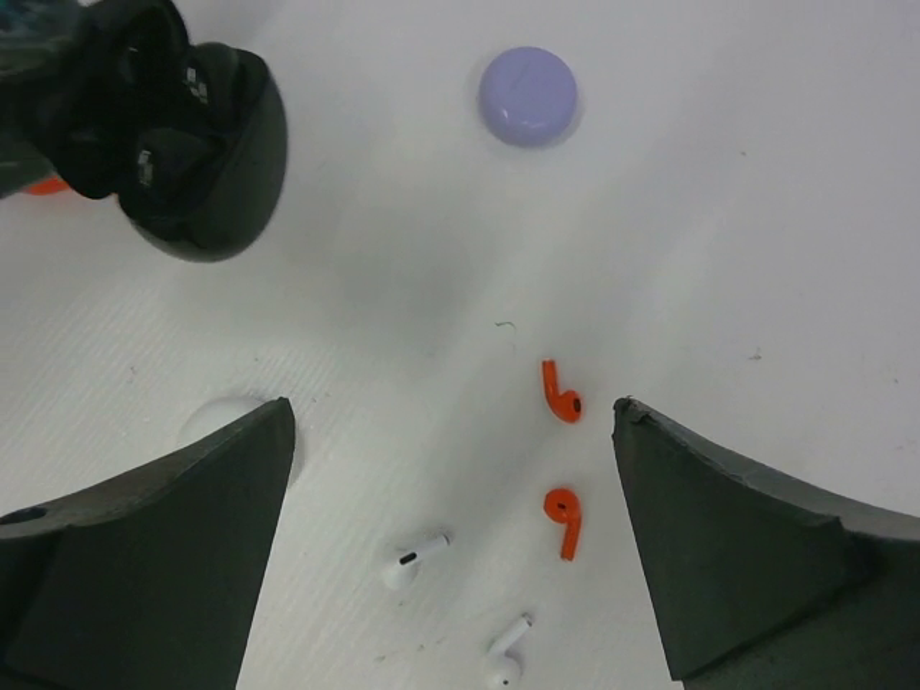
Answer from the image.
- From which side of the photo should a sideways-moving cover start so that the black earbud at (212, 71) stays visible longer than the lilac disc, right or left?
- Right.
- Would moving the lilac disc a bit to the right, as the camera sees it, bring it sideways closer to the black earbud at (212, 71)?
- No.
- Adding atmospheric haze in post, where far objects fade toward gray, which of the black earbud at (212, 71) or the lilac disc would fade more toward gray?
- The lilac disc.
